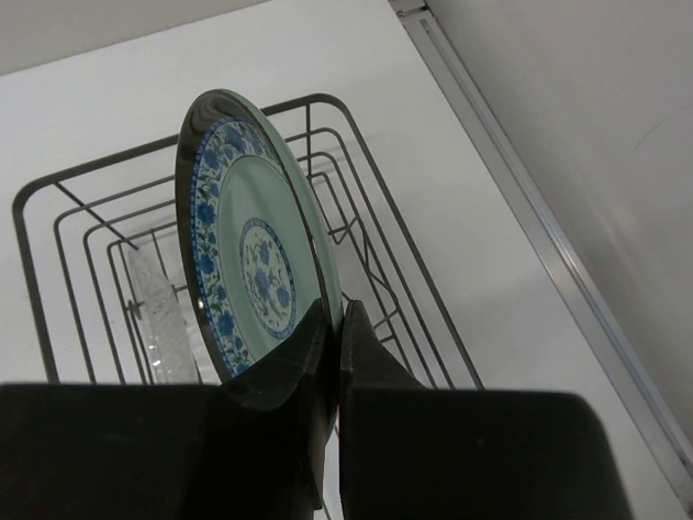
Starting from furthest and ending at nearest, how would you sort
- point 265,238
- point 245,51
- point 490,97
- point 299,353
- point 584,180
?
point 490,97 > point 245,51 > point 584,180 > point 265,238 > point 299,353

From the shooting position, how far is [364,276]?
40.9 centimetres

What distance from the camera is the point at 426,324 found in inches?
15.75

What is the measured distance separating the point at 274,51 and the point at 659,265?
1.476 feet

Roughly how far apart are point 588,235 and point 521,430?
0.488 metres

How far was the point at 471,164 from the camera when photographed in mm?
453

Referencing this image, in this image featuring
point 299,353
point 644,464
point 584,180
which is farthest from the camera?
point 584,180

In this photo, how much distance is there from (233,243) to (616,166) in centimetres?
36.5

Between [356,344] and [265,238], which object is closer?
[356,344]

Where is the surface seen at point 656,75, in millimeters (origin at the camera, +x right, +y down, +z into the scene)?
(241, -143, 324)

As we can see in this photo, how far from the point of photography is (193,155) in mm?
193

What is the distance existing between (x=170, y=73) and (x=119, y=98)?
6.0cm

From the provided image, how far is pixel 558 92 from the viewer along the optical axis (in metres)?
0.423

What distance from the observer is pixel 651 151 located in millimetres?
352

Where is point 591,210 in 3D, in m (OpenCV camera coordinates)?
(0.255, -0.051, 0.439)

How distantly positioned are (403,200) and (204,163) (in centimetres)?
27.2

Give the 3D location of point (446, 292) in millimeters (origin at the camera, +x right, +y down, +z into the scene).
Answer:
(96, 32, 412)

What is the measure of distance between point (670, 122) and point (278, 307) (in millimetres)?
341

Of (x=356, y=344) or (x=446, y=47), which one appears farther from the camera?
(x=446, y=47)

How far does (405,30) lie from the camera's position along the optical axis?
0.507 metres

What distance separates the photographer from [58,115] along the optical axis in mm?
440

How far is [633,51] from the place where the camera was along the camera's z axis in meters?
0.334

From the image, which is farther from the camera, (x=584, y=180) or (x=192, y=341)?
(x=584, y=180)
